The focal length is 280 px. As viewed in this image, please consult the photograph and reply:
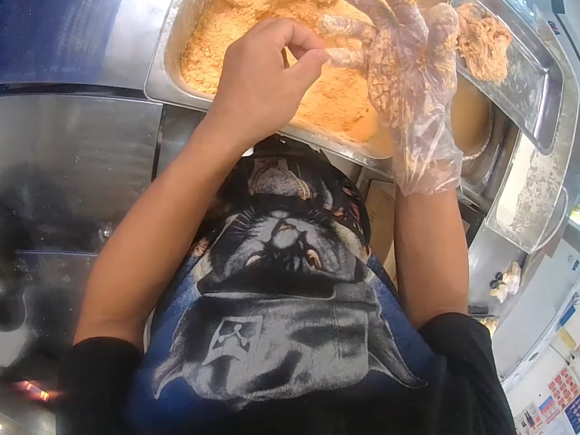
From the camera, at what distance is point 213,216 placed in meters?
0.33

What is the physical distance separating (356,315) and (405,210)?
0.535 ft

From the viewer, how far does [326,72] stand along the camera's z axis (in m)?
0.40

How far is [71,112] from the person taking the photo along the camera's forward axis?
104.3 cm

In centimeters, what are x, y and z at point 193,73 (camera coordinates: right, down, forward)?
(-11.1, -18.0, 29.4)

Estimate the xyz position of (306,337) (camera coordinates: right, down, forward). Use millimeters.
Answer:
(10, 60, 132)

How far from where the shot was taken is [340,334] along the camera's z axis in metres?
0.14

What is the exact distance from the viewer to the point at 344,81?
40.6 centimetres

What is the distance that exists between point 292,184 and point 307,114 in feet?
0.43

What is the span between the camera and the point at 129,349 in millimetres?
200

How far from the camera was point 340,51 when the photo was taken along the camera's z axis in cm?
23.5

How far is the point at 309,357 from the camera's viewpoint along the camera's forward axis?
117mm

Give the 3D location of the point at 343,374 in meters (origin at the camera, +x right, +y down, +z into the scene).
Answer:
(0.026, 0.067, 0.106)

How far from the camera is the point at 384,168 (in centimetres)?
34.0
